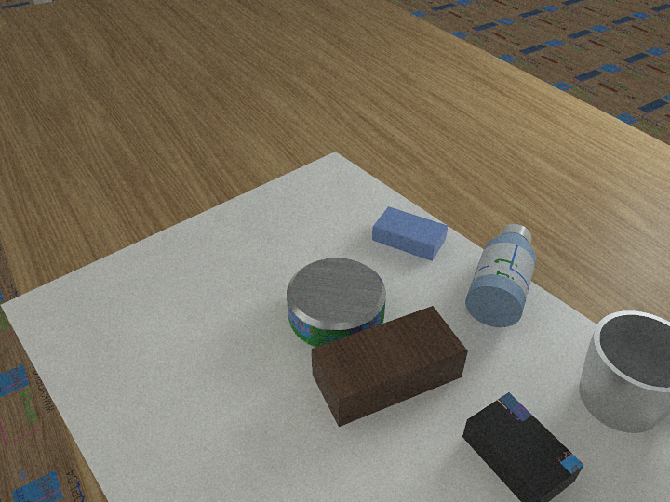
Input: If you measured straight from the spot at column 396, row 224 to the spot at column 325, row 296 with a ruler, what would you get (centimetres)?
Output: 13 cm
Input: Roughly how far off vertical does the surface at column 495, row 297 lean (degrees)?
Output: 0°
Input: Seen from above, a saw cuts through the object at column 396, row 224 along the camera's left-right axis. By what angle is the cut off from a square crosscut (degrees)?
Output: 61°
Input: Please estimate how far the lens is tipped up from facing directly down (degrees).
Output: 48°
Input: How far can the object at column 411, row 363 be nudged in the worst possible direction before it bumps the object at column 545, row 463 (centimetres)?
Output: 4 cm
